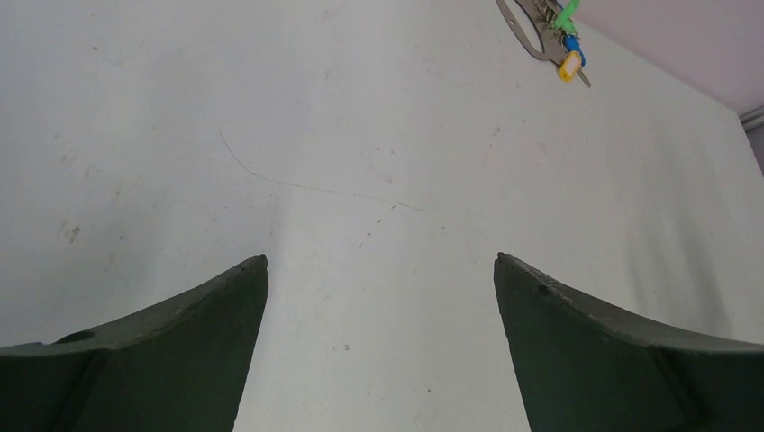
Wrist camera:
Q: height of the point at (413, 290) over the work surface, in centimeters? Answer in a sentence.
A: The point at (413, 290) is 0.0 centimeters above the work surface.
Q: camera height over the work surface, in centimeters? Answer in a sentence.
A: The lens's height over the work surface is 25.2 centimeters.
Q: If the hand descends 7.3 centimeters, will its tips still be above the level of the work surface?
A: Yes.
